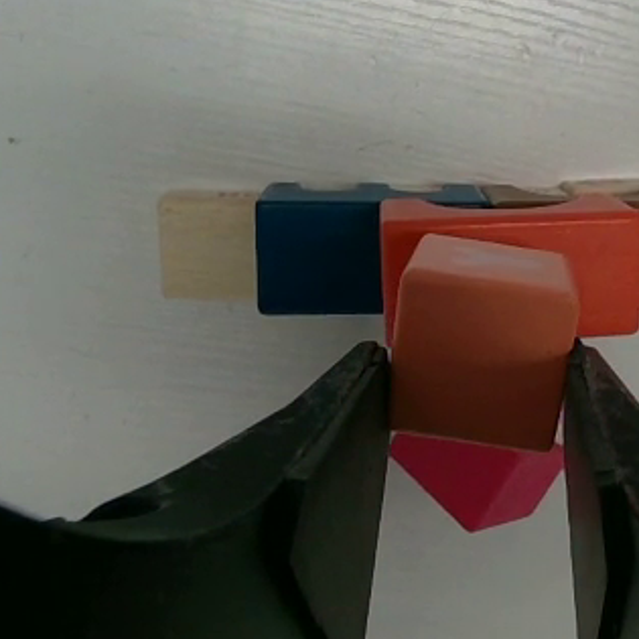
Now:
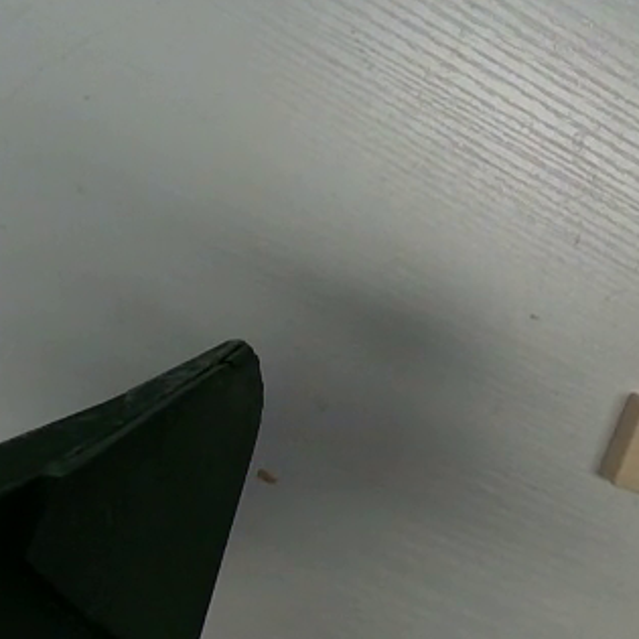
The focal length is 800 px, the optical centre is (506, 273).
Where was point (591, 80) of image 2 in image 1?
out of view
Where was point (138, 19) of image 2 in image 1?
out of view
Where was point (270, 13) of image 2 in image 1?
out of view
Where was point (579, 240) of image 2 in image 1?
[20, 36]
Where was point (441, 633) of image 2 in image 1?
[81, 499]
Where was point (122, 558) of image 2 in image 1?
on the gripper
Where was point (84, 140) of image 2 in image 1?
out of view
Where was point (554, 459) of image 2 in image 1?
[114, 290]
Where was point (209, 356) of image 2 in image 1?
on the gripper
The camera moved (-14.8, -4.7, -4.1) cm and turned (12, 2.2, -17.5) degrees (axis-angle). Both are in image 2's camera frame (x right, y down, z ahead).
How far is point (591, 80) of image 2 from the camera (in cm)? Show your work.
Match in image 1: out of view, so can't triangulate
Estimated depth ~ 26.0 cm
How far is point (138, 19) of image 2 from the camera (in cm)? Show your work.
Match in image 1: out of view, so can't triangulate
Estimated depth ~ 23.8 cm
